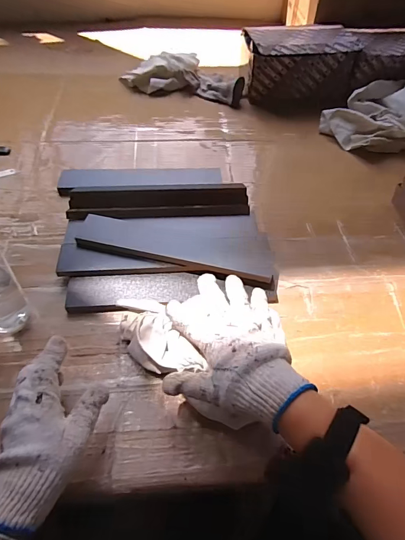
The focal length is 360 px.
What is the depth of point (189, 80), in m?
0.84
